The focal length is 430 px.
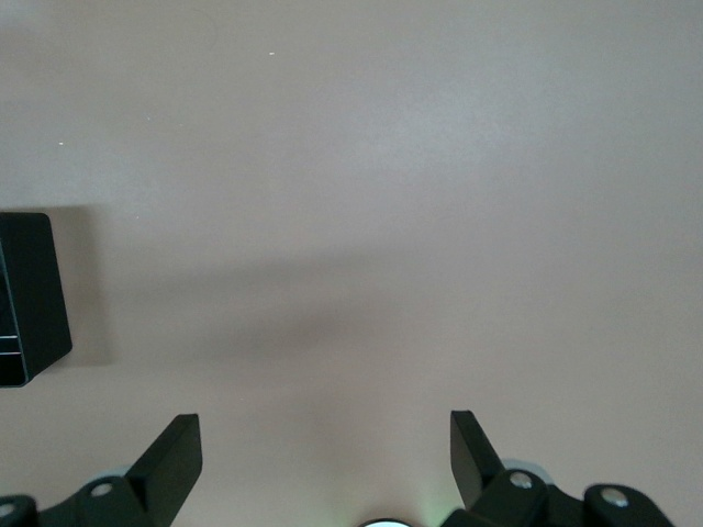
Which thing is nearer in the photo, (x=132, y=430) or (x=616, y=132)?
(x=616, y=132)

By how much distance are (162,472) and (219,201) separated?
1.755ft

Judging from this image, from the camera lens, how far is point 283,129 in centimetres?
58.8

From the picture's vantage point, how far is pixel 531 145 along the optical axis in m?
0.575

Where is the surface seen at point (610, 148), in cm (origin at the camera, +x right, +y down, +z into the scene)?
(34.6, -15.8, 57.0)

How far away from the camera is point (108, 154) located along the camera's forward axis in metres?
0.606

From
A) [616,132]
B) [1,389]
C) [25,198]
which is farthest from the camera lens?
[1,389]

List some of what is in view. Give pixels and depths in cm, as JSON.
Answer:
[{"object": "box", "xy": [28, 290], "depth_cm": 57.6}]

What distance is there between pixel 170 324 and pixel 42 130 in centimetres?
33.3

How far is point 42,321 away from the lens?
0.600 meters

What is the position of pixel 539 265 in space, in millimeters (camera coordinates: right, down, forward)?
(266, 0, 607)

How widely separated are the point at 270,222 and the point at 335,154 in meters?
0.134

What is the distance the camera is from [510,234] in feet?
1.971

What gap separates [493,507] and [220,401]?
653 mm

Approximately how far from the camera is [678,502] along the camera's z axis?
66.9cm

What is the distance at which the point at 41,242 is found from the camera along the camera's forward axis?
0.607m

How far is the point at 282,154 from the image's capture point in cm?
59.5
